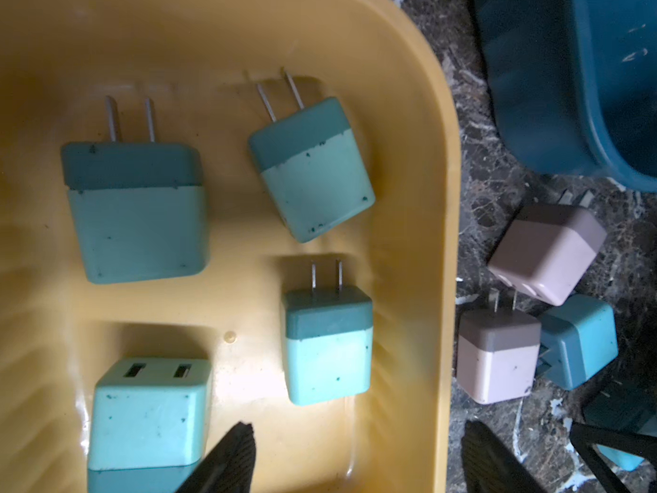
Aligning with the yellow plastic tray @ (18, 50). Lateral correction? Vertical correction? Left by 0.109 m, up by 0.097 m
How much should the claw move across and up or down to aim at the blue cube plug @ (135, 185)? Left by 0.078 m, up by 0.058 m
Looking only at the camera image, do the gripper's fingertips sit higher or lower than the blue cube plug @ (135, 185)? Lower
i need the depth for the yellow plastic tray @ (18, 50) Roughly 0.103 m
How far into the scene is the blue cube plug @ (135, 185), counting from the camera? Roughly 0.113 m
